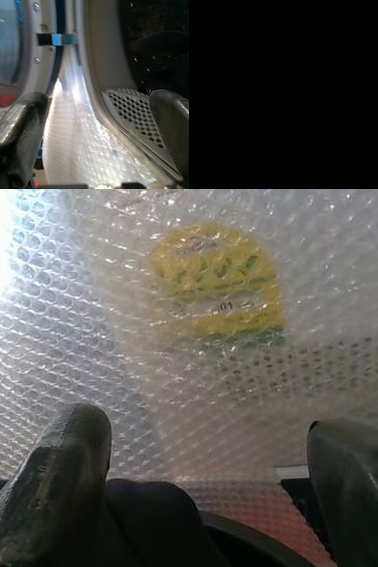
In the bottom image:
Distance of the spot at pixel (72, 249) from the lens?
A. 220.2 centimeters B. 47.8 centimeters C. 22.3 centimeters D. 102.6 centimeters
C
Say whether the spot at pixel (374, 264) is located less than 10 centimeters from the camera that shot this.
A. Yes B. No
B
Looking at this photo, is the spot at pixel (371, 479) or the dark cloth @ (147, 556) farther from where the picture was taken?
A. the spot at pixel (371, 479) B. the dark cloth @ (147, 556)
B
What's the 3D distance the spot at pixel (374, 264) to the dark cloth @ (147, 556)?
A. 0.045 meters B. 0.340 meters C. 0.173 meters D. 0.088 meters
C
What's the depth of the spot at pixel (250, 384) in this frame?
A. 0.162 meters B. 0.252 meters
B
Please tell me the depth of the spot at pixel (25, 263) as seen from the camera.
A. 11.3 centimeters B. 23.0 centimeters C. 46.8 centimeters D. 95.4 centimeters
B
